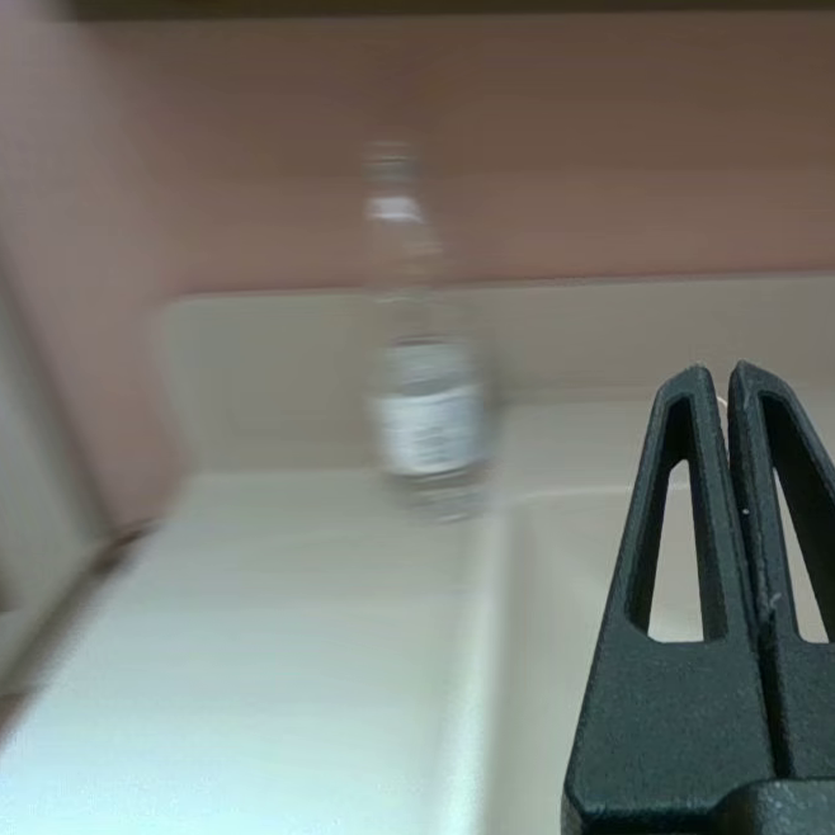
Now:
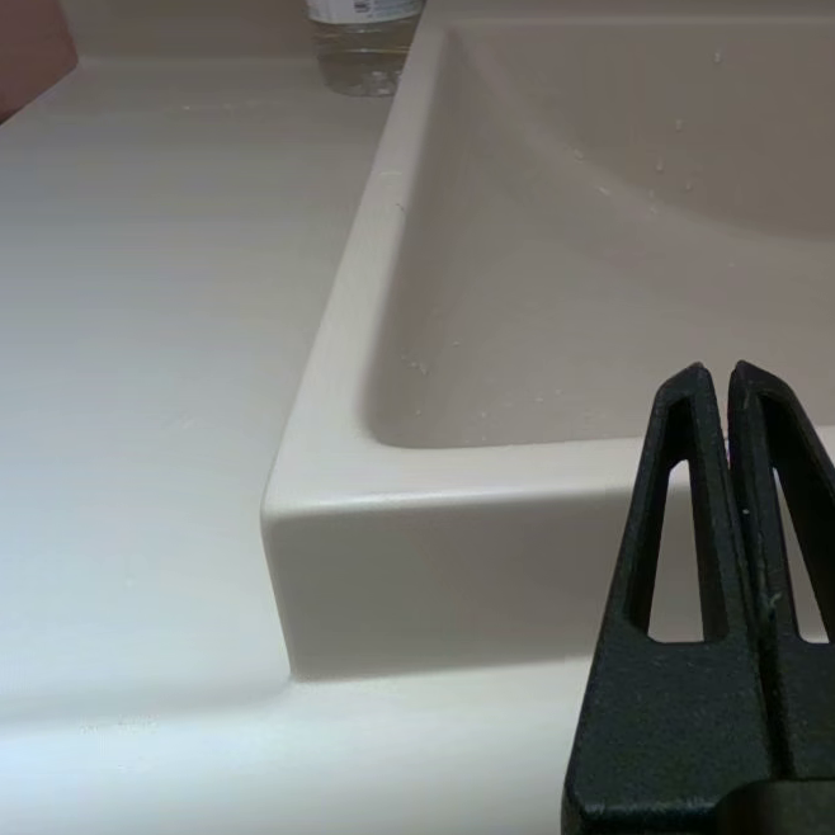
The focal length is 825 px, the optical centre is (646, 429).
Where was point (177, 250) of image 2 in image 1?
[274, 752]
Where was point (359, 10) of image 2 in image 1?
[432, 463]
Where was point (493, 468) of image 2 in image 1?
out of view
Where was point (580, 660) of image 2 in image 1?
out of view
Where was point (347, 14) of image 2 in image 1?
[421, 466]
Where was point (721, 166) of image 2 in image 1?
hidden
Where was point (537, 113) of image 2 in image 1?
[590, 560]
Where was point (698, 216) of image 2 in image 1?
hidden
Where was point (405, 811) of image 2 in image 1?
out of view
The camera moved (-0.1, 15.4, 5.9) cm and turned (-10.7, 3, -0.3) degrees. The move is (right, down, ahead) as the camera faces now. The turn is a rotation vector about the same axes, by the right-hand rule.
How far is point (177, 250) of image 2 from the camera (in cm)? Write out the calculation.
Same point in image 1: (274, 752)
Lens distortion: small
Corrected for the turn = (274, 752) rotated by (10.7, -3, 0.3) degrees = (241, 588)
Parallax in y = 588 - 250 = 338 px
Pixels from centre = 588 - 429 = 159 px
Depth = (focal length * move down - pixels from centre * move ahead) / parallax = (825 * 15.4 - 159 * 5.9) / 338 = (12705 - 938.1) / 338 = 11766.9 / 338 = 34.8 cm
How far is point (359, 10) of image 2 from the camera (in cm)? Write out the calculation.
Same point in image 1: (432, 463)
Lens distortion: small
Corrected for the turn = (432, 463) rotated by (10.7, -3, 0.3) degrees = (383, 306)
Parallax in y = 306 - 10 = 296 px
Pixels from centre = 306 - 429 = -123 px
Depth = (focal length * move down - pixels from centre * move ahead) / parallax = (825 * 15.4 - (-123) * 5.9) / 296 = (12705 - (-725.7)) / 296 = 13430.7 / 296 = 45.4 cm
